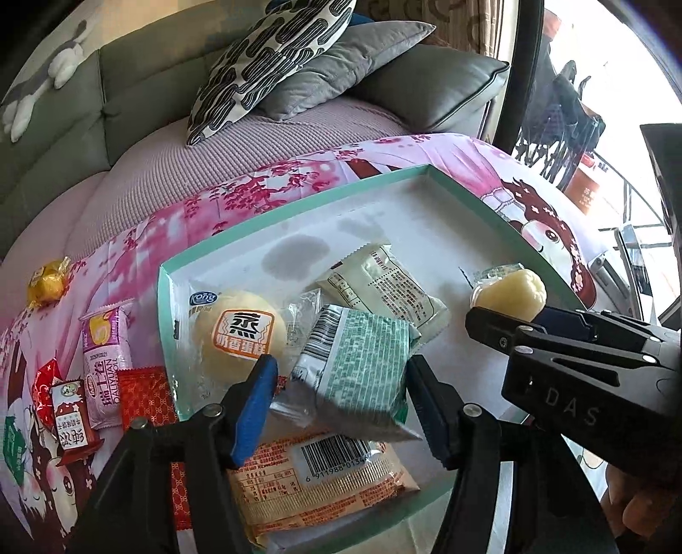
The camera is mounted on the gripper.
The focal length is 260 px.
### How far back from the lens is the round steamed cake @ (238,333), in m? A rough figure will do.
0.13

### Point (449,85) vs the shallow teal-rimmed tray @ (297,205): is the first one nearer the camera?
No

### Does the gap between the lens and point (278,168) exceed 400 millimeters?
No

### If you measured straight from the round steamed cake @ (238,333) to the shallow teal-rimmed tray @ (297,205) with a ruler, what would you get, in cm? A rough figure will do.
13

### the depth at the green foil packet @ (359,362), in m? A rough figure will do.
0.11

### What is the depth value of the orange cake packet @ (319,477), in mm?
100

